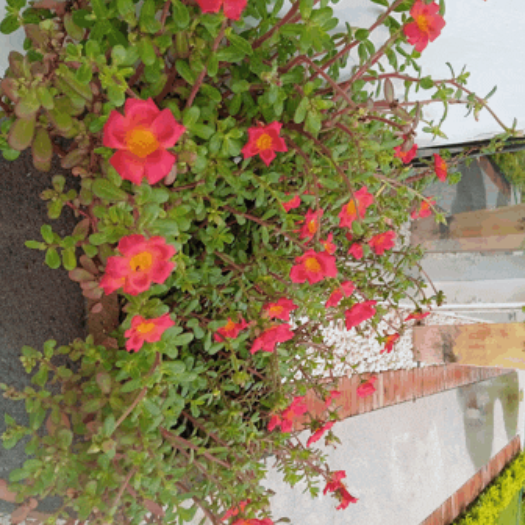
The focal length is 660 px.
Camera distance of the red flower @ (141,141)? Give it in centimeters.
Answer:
Approximately 29.6 centimeters
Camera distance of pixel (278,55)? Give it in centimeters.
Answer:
Approximately 36.2 centimeters
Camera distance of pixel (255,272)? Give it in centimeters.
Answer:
Approximately 40.2 centimeters
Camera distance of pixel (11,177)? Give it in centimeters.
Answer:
Approximately 37.2 centimeters
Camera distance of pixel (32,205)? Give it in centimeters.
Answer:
Approximately 37.4 centimeters
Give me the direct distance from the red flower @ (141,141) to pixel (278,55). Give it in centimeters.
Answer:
Approximately 10.8 centimeters
